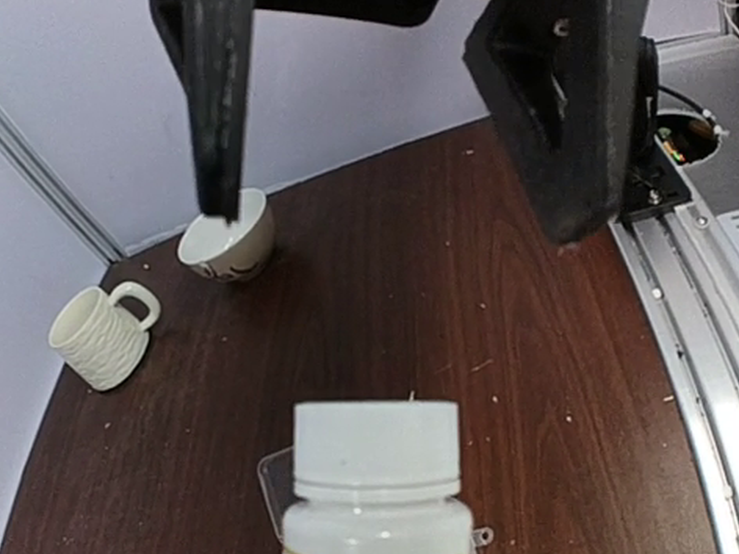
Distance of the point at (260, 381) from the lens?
464mm
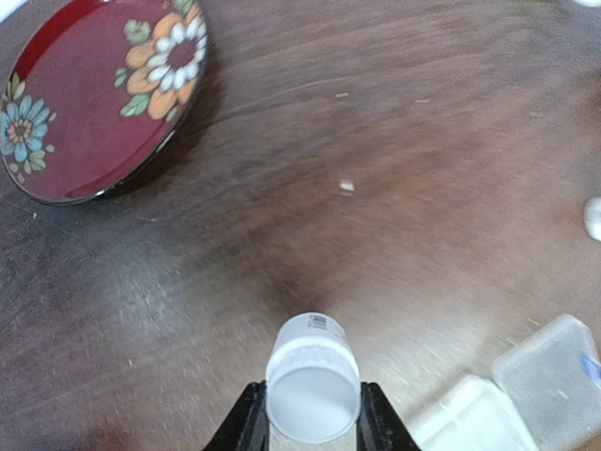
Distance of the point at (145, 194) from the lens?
160mm
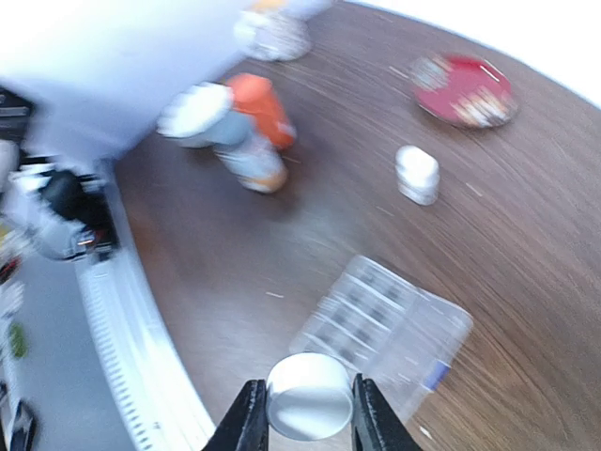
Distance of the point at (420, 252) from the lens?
333mm
